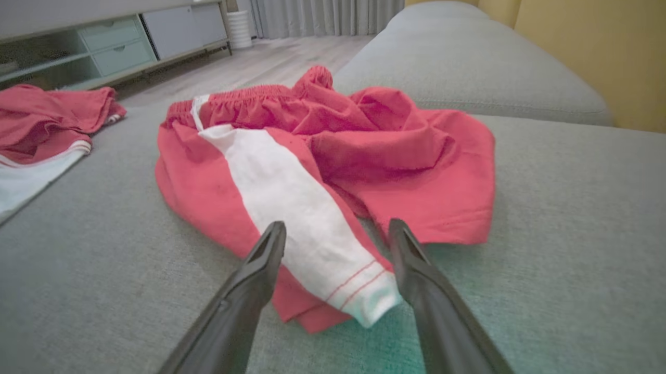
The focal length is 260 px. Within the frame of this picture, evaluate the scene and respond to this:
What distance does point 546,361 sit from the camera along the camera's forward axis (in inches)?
4.06

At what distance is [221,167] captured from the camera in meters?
0.179

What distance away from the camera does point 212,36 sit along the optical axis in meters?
2.337

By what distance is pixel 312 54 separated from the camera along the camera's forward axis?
7.987 ft

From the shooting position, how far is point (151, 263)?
6.09 inches

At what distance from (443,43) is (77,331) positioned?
823mm

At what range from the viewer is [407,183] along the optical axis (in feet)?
0.581

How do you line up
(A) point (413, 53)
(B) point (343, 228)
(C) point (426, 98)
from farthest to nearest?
(A) point (413, 53) → (C) point (426, 98) → (B) point (343, 228)

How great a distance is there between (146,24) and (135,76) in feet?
1.632

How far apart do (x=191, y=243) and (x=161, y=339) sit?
6.0 cm

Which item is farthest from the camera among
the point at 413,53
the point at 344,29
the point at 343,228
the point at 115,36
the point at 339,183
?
the point at 344,29

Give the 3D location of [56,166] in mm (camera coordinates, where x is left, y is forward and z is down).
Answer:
(285, 252, -43)

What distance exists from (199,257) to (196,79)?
93.29 inches

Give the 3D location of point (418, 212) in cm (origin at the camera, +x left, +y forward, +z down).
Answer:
(-5.0, 15.0, 0.3)

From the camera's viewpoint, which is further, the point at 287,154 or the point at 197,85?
the point at 197,85

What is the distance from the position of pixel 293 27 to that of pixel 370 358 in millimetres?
3969

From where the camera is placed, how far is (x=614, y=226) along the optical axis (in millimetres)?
155

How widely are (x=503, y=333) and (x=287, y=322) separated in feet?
0.322

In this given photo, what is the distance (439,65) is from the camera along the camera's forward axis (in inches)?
20.69

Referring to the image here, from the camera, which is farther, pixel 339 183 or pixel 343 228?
pixel 339 183

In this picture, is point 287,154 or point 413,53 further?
point 413,53

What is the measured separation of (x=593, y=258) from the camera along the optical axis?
139mm

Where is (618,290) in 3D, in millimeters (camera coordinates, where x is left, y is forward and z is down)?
(-146, 124, 42)
